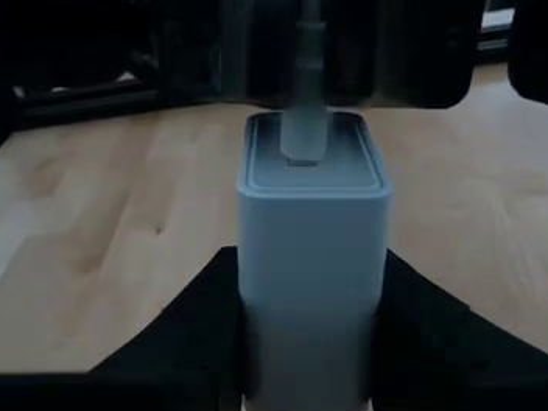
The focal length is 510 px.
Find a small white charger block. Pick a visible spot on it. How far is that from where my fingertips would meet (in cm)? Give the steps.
Where the fingertips would meet: at (300, 265), depth ≈ 10.9 cm
Small white charger block: at (313, 207), depth ≈ 7.5 cm
Forward = object depth - fingertip depth = 7.5 - 10.9 = -3.4 cm
Right of the fingertips ≈ -0.1 cm
Down from the fingertips ≈ -1.4 cm
Distance = sqrt(forward^2 + right^2 + down^2) = sqrt((-3.4)^2 + (-0.1)^2 + (-1.4)^2) = 3.7 cm
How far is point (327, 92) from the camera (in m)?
0.079
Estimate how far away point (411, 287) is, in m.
0.082
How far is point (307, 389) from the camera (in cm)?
8.7
